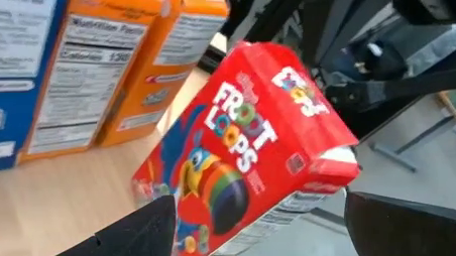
How far are the fingers' ends from the box at (251, 159), in cm? No need to be exact. Answer: 4
